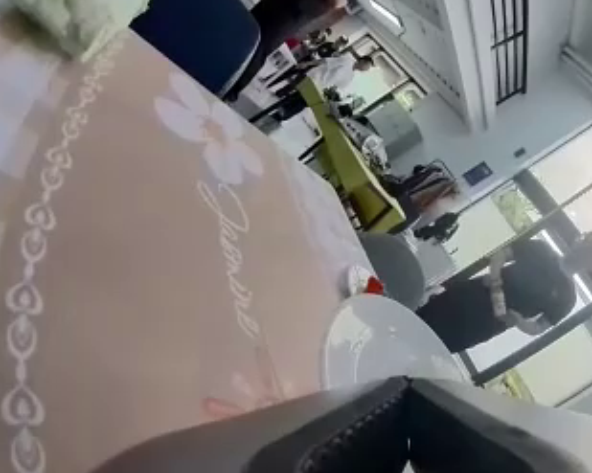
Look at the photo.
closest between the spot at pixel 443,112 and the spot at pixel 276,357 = spot at pixel 276,357
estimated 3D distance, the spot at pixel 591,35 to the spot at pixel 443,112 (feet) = 9.4
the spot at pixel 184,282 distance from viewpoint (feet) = 0.7
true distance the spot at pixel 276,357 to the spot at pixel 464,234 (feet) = 14.5
